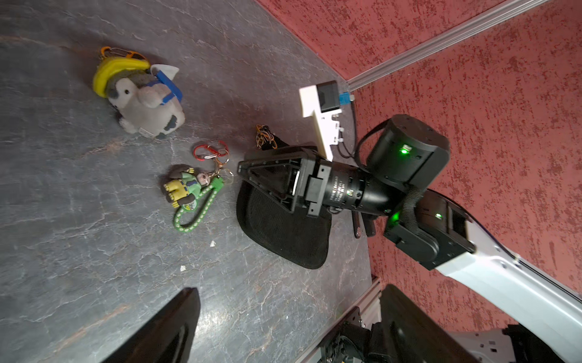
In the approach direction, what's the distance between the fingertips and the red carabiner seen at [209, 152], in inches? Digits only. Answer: 9.6
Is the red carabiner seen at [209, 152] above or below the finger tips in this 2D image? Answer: above
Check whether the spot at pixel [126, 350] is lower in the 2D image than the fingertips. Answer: yes
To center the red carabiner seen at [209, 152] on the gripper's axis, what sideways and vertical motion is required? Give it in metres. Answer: 0.125 to the left; 0.021 down
